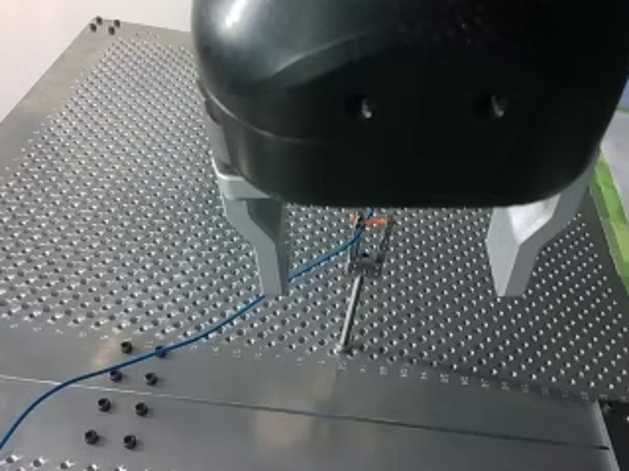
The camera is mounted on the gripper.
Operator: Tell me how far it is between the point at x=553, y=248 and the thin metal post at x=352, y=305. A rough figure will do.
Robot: 330 millimetres.
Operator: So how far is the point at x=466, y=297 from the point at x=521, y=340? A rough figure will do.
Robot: 75 millimetres.
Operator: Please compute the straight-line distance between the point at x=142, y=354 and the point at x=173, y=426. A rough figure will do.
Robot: 82 millimetres.
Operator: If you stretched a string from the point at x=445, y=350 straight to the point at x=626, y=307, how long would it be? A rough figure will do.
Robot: 240 millimetres.
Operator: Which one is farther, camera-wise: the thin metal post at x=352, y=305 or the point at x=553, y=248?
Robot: The point at x=553, y=248.
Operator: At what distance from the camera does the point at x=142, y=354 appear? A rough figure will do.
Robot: 548 millimetres.
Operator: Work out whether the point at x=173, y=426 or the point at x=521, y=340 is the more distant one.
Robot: The point at x=521, y=340.
